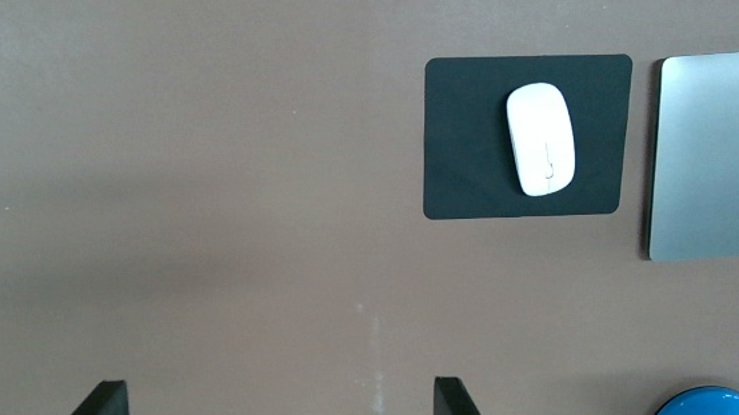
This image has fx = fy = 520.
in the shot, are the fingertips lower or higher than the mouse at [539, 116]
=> lower
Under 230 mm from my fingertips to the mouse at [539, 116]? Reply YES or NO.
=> NO
